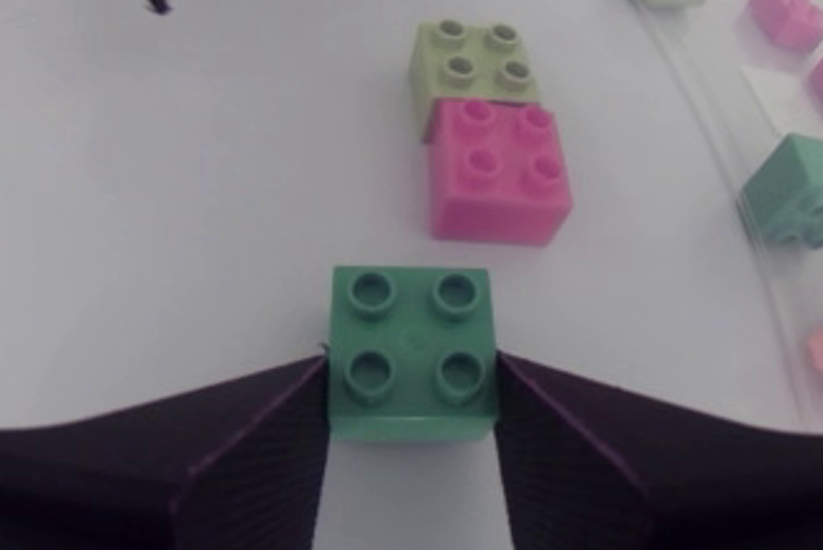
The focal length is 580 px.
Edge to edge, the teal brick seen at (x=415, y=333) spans 30 mm.
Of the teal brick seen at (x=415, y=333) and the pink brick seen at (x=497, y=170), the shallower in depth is the teal brick.
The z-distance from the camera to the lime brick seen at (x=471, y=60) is 156 mm.
